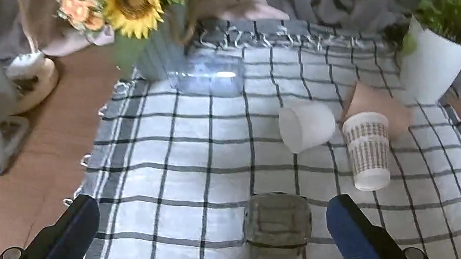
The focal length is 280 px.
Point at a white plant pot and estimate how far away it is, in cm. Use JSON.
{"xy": [435, 65], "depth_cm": 37.1}
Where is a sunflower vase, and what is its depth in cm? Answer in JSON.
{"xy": [143, 11], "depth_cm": 34.4}
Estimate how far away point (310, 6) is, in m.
0.54
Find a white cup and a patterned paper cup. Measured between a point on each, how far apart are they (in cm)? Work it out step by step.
White cup: pixel (306, 127), depth ≈ 34.3 cm
Patterned paper cup: pixel (367, 150), depth ≈ 31.3 cm
Difference in the image plane ≈ 8.3 cm
Depth difference = 34.3 − 31.3 = 3.0 cm
Total distance = √(difference in the image plane² + depth difference²) = √(8.3² + 3.0²) = 8.8 cm
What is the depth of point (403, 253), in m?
0.06
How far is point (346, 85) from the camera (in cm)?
47.7
